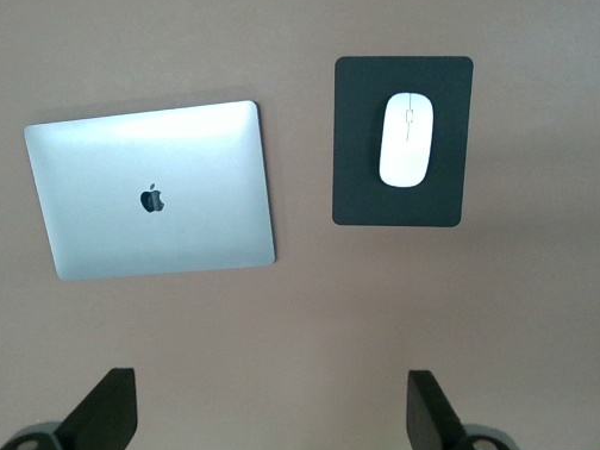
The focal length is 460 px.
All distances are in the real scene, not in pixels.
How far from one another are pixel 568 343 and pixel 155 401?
0.591 m

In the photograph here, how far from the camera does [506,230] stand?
1.942 ft

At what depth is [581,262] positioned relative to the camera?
597 millimetres

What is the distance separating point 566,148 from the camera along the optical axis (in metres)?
0.564

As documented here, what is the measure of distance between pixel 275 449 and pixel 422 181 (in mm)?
448

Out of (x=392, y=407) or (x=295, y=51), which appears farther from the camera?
(x=392, y=407)

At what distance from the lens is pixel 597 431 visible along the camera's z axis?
0.654 meters

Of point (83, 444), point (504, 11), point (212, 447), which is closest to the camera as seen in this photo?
point (83, 444)

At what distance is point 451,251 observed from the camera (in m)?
0.603

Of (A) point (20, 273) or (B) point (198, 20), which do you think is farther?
(A) point (20, 273)

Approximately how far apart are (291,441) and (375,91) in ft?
1.675

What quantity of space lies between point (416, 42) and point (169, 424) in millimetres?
631

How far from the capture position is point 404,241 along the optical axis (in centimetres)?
60.3

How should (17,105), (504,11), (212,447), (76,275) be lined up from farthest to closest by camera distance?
(212,447)
(76,275)
(17,105)
(504,11)

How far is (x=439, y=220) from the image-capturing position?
0.593 metres

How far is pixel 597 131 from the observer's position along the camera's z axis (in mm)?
557

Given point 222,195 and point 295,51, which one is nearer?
point 295,51

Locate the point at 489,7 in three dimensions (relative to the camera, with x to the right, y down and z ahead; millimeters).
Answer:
(221, -253, 531)

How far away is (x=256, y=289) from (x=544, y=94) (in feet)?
1.437

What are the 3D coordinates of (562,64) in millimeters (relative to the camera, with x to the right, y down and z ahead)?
(312, -190, 541)

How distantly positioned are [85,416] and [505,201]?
56.8 centimetres

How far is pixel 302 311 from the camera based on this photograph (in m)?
0.634

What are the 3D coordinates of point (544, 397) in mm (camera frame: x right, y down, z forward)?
(344, 242, 646)
